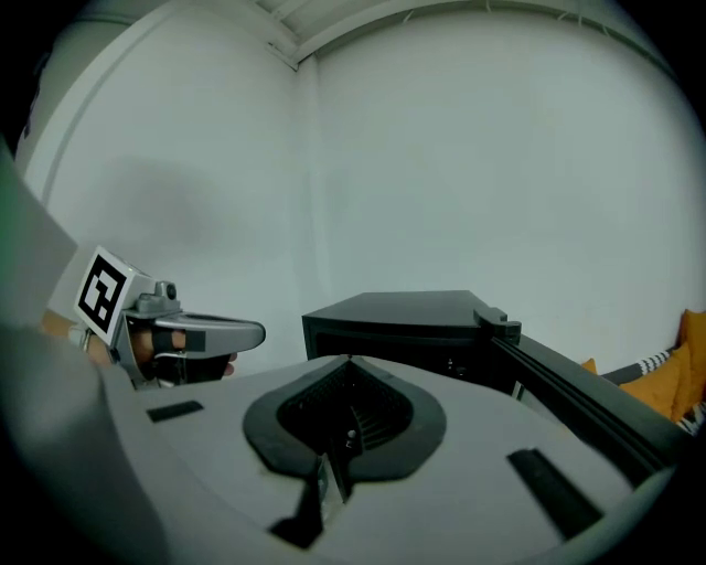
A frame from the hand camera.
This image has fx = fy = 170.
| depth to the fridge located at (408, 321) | 0.26m |
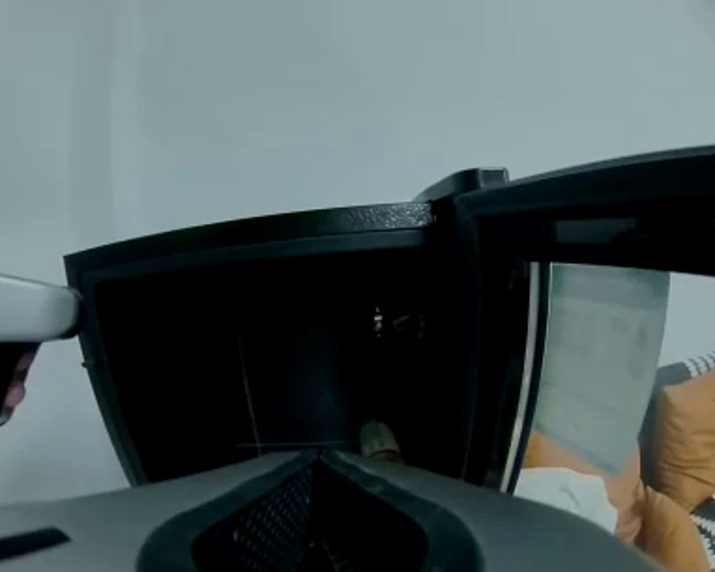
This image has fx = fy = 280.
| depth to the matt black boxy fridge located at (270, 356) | 0.51m |
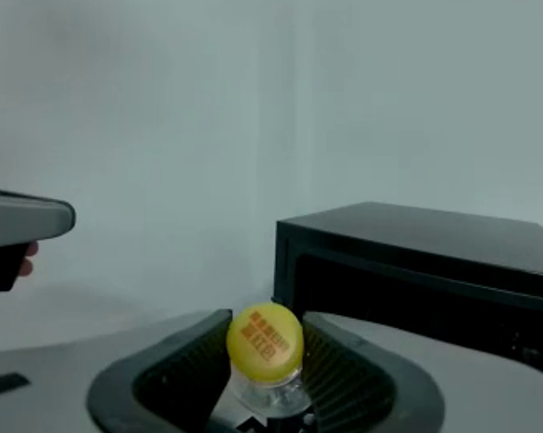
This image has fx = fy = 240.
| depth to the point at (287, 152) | 0.65m |
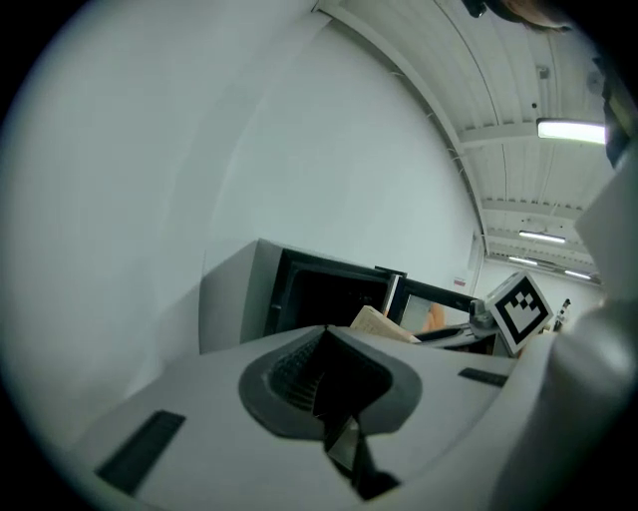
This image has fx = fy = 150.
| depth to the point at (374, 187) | 0.82m |
